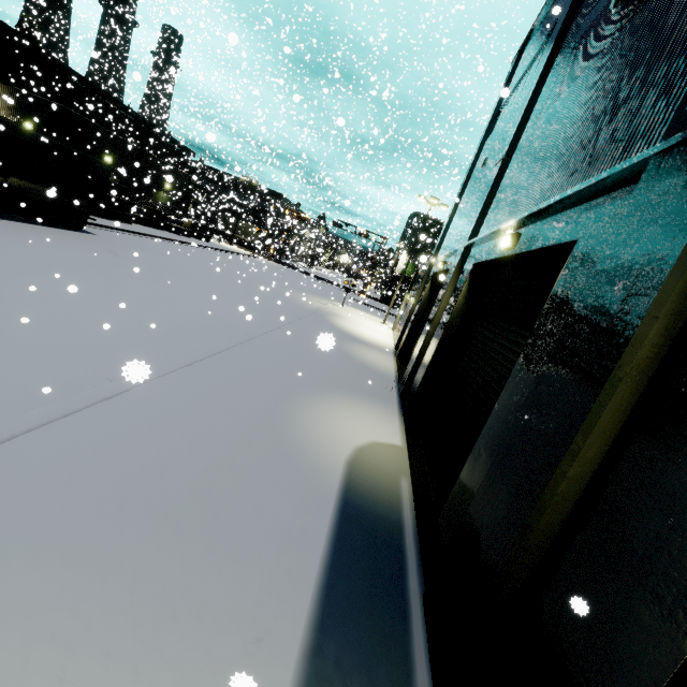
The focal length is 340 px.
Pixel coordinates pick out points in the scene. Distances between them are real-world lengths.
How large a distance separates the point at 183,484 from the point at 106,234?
23108mm

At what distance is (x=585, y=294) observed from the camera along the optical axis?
3.07 m

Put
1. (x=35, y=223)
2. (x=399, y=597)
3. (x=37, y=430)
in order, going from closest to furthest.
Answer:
1. (x=399, y=597)
2. (x=37, y=430)
3. (x=35, y=223)

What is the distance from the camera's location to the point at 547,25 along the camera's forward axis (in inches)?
457

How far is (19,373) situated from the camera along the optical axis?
5477 mm

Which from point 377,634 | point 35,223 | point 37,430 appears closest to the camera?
point 377,634

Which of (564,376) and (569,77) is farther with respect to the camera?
(569,77)

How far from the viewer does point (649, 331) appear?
227cm

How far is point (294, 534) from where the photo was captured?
13.3ft

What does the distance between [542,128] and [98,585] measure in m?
10.3

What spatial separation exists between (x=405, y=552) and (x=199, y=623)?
2.59 m

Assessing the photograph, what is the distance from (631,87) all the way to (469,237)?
556 centimetres

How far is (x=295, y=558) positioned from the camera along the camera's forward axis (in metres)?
3.75

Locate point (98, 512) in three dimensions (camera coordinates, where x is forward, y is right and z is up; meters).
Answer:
(3.41, -2.43, -1.68)

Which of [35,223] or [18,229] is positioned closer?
[18,229]

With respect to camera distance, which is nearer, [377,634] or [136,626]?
[136,626]

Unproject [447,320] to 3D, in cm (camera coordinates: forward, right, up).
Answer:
(933, 281, 63)

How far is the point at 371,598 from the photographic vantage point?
3.62 meters

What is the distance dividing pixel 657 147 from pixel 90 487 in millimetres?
6156

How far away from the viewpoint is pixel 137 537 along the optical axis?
3324 mm

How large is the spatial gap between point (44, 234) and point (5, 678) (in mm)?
18519

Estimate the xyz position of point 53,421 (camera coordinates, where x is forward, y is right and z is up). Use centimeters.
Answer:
(434, -367, -98)

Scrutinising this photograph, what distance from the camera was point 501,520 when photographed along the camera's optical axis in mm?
2977
